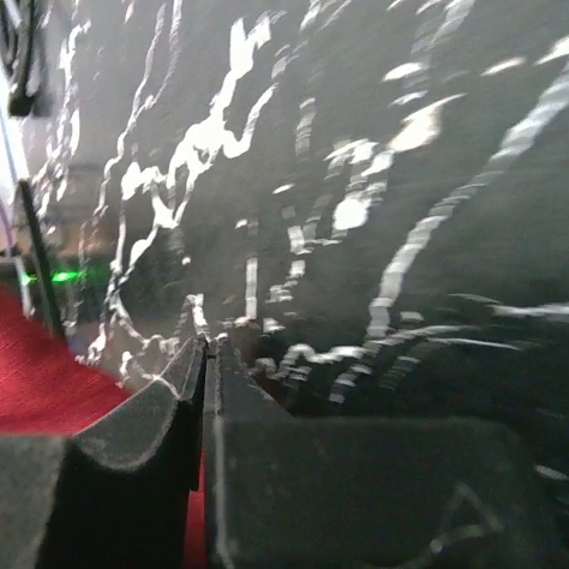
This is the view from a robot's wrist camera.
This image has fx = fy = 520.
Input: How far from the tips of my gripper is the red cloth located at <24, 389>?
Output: Around 0.064 m, I'd say.
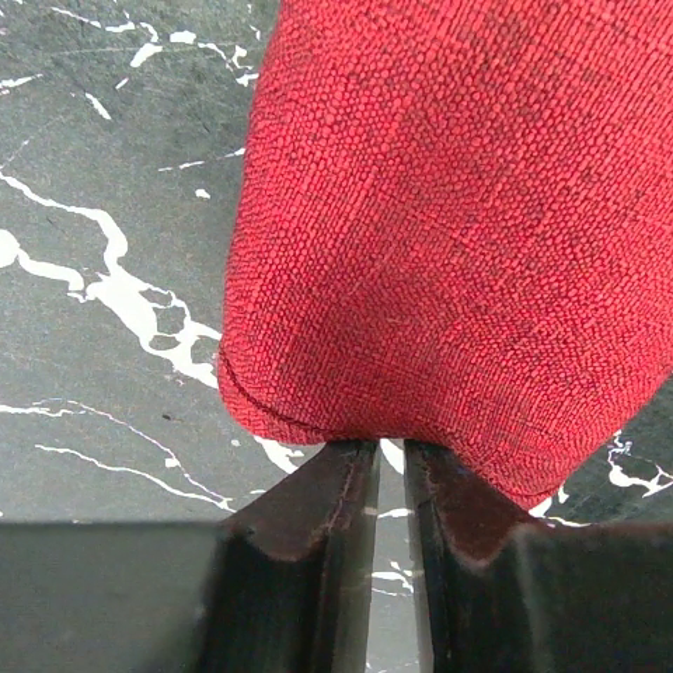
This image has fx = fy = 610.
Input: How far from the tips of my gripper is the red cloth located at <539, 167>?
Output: Around 0.079 m, I'd say.
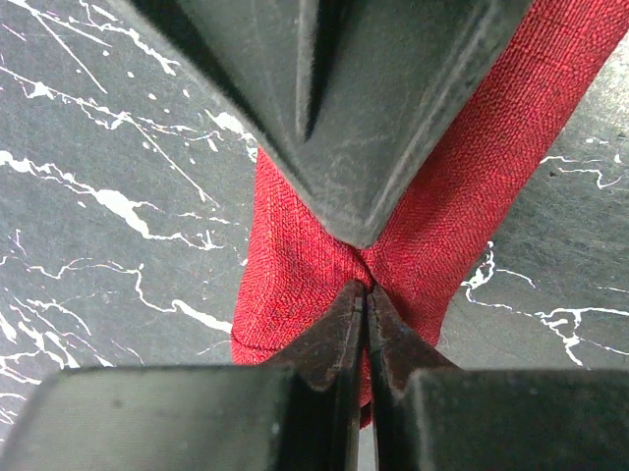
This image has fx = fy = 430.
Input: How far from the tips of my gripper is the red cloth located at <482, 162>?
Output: Around 0.060 m, I'd say.
